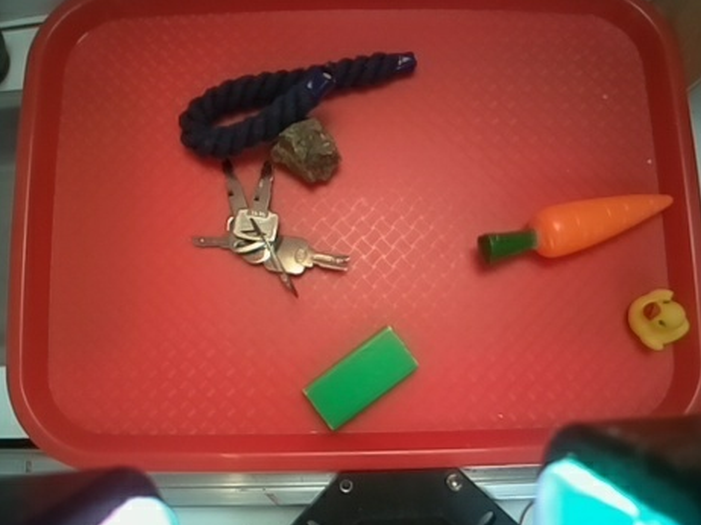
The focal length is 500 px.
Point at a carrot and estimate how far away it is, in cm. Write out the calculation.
Location: (578, 226)
Edge pixels: (570, 203), (582, 251)
Span in pixels = sqrt((582 - 570)**2 + (251 - 203)**2) = 49 px
Physical span ~ 2.9 cm
Depth = focal length * physical span / span in pixels = 500 * 2.9 / 49 = 29.6 cm
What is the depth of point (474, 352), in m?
0.29
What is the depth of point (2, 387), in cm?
29.0
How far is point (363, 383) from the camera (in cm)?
27.9
